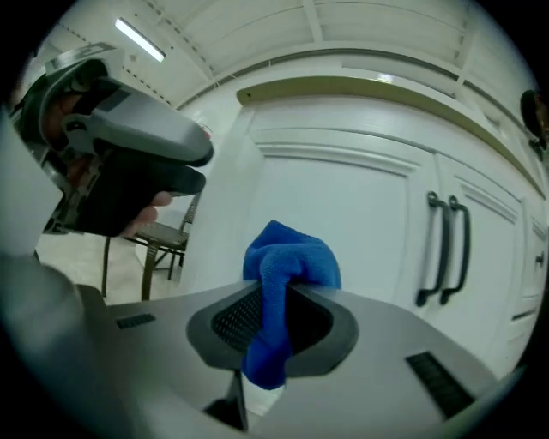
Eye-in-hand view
pixel 334,179 camera range ... 14 cm.
estimated depth of the blue cloth located at 287,256 ... 10 cm.
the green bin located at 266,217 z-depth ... Not in the image.
pixel 190,183 observed depth ... 11 cm.
